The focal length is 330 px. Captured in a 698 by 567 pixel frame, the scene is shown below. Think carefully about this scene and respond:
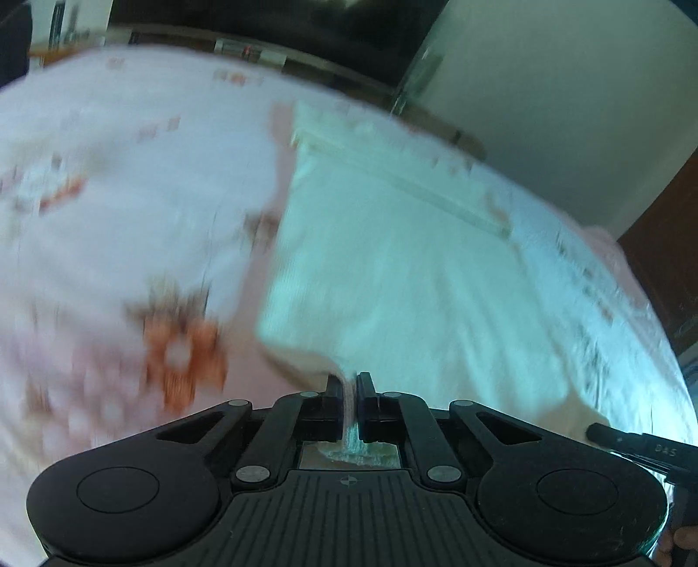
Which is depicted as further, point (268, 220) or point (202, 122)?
point (202, 122)

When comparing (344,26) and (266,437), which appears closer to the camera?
(266,437)

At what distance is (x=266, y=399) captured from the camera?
0.180m

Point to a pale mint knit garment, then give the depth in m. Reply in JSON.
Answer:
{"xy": [406, 261], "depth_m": 0.319}

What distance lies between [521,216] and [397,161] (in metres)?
0.344

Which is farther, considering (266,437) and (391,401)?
(391,401)

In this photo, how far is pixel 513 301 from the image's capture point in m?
0.373

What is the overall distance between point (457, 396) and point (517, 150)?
1.554m

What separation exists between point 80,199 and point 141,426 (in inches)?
7.89

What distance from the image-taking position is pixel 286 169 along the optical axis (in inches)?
13.49

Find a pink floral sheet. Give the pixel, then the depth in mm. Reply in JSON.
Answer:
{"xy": [130, 217], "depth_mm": 211}

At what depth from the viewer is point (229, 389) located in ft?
0.572

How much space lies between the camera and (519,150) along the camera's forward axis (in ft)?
4.344

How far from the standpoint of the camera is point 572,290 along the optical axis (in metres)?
0.529

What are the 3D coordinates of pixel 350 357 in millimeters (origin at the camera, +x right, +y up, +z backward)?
(1, -37, -220)

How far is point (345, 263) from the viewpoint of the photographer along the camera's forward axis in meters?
0.279

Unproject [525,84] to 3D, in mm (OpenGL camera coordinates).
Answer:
(797, 985, -1071)

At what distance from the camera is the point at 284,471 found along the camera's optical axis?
0.210 ft

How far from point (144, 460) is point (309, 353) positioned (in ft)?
0.498
